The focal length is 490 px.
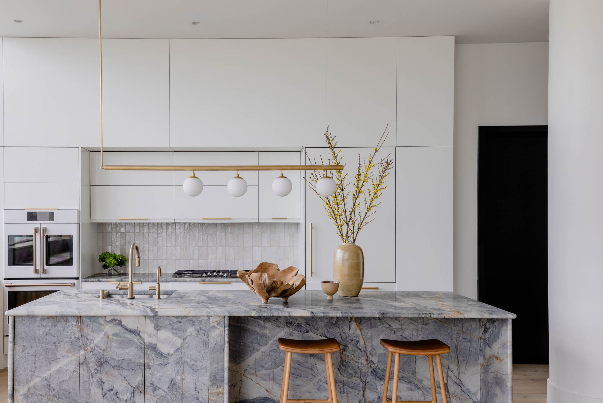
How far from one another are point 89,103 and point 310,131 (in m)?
2.05

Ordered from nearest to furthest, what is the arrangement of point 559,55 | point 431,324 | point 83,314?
point 83,314
point 431,324
point 559,55

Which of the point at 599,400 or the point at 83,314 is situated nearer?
the point at 83,314

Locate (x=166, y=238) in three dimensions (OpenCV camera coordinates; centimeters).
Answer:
(-141, 39, 504)

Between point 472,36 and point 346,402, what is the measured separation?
346cm

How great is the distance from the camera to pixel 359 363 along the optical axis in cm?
316

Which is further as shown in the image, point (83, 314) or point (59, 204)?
point (59, 204)

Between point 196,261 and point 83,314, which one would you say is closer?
point 83,314

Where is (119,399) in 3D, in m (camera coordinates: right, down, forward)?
(-1.06, 1.15, 2.76)

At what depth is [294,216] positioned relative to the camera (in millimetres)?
4843

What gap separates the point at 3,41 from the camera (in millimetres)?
4406

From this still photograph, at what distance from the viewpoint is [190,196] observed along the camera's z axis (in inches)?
184

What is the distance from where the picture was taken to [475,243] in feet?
16.1

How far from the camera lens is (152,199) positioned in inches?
186

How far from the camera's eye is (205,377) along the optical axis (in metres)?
2.80

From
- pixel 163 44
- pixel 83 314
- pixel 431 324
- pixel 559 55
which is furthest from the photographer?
pixel 163 44

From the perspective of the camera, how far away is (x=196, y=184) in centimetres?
312

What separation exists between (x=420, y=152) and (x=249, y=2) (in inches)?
78.5

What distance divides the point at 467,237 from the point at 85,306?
3558 mm

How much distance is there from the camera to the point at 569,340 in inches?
143

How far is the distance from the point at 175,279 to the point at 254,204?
104cm

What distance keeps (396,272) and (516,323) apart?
1.38 meters

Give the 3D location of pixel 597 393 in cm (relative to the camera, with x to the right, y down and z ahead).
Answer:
(200, 131, 348)
